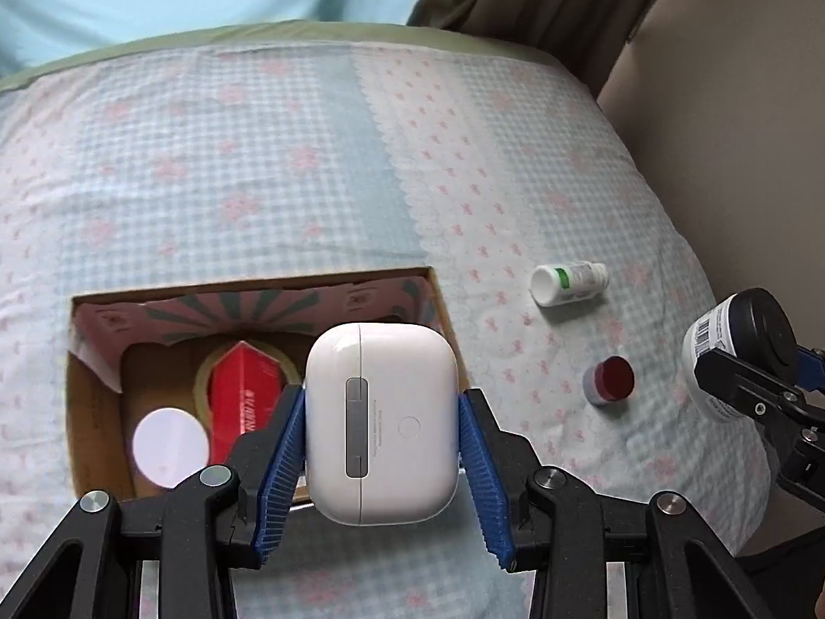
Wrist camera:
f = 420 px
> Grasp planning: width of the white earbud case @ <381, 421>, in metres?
around 0.041 metres
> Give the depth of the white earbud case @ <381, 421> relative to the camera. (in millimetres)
around 105 millimetres
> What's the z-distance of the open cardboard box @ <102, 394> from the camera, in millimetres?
around 296 millimetres
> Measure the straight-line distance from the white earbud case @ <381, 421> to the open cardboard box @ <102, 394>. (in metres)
around 0.314 metres
